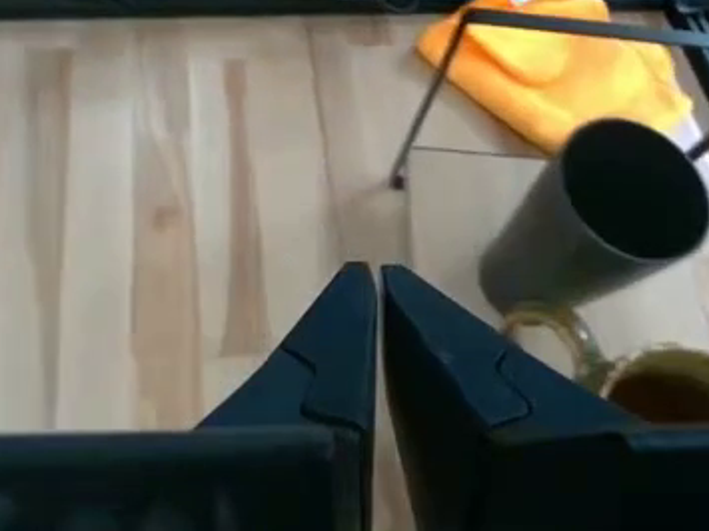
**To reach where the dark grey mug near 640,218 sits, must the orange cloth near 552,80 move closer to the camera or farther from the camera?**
Closer

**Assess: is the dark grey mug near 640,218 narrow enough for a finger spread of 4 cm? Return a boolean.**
False

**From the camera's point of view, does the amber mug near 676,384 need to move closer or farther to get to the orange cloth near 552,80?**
Farther

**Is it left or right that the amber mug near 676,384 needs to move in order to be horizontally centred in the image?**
Left

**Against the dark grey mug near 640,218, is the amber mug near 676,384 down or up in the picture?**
Down

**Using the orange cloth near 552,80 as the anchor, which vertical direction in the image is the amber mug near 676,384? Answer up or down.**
Down

